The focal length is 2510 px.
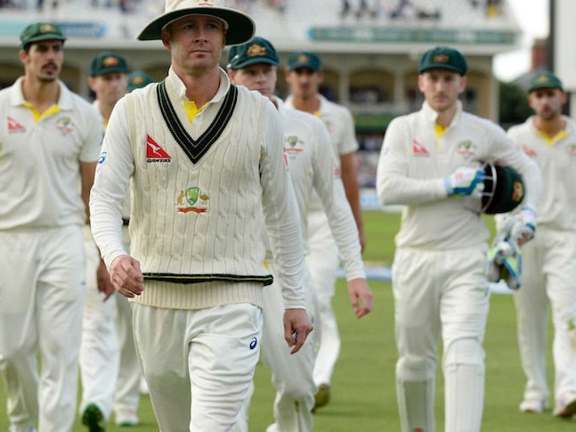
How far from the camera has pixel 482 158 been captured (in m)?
15.6

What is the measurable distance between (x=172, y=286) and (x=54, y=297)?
16.9ft

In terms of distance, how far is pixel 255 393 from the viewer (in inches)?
806

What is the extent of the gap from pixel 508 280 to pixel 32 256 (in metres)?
2.91

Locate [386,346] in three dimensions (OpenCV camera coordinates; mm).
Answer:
(1033, 1359, 26220)

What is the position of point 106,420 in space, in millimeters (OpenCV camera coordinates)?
(-1203, 1356, 16579)

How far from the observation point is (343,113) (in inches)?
866

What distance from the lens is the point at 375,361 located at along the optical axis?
2408 cm

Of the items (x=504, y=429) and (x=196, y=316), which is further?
(x=504, y=429)

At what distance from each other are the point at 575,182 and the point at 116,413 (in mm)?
4643

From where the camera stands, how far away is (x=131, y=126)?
33.4ft

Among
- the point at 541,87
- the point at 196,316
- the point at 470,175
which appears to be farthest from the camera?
the point at 541,87

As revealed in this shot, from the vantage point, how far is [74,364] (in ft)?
50.1

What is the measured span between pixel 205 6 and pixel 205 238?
0.94 meters

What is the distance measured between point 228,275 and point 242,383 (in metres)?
0.44

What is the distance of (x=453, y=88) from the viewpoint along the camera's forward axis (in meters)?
15.6

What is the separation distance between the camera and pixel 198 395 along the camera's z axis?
388 inches

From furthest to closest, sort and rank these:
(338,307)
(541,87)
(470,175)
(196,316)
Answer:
(338,307) → (541,87) → (470,175) → (196,316)

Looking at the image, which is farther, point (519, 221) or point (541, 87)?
point (541, 87)

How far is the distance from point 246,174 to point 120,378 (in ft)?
27.2

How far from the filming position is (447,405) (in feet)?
46.6

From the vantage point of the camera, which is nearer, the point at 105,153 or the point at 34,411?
the point at 105,153

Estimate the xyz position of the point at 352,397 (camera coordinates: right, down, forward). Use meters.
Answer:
(0.52, 1.45, 20.06)
